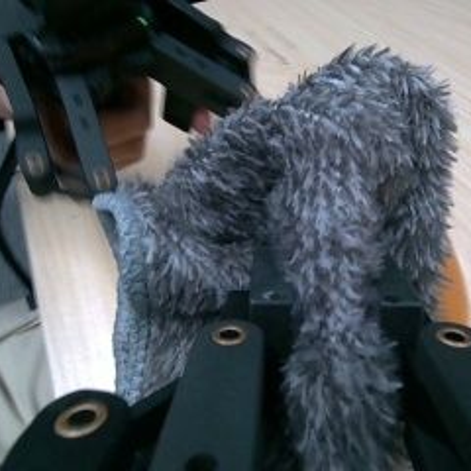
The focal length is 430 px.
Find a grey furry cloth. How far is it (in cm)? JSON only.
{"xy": [316, 175], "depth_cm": 8.3}
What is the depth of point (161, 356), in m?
0.09
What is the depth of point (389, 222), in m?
0.10
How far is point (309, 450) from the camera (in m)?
0.07
